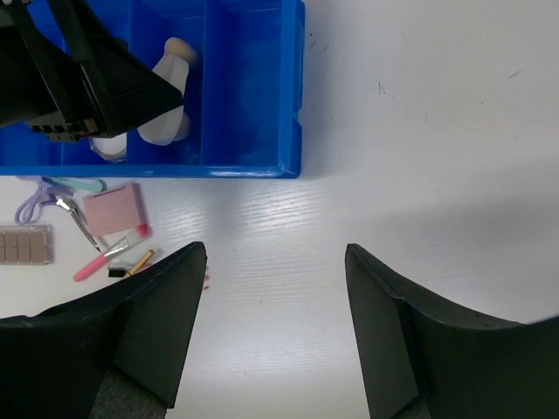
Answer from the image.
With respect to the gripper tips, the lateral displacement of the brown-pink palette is 33.9cm left.
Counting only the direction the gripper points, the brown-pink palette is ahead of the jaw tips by 16.4cm.
